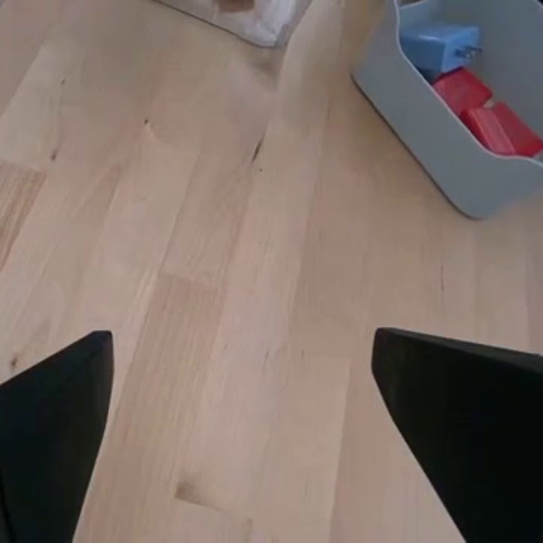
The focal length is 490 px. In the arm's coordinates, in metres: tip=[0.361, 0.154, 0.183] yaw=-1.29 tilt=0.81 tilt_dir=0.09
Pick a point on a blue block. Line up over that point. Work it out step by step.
Blue block: pixel (441, 46)
Where the gripper would land: (156, 444)
Error right in the image ≈ 0.227 m
Error up in the image ≈ 0.324 m
Image right, in the arm's axes = (cos(yaw), sin(yaw)) = (cos(-1.29), sin(-1.29)) = (0.277, -0.961)
Image up, in the arm's axes = (-sin(yaw), cos(yaw)) = (0.961, 0.277)
Move = error right · image right + error up · image up = 0.227 · (0.277, -0.961) + 0.324 · (0.961, 0.277) = (0.374, -0.128) m
Target = tip + move = (0.361, 0.154) + (0.374, -0.128) = (0.735, 0.026) m
Length of the move = √(0.374² + (-0.128)²) = 0.395 m
Already lined up (within 0.02 m)? 0.395 ≥ 0.02, so no
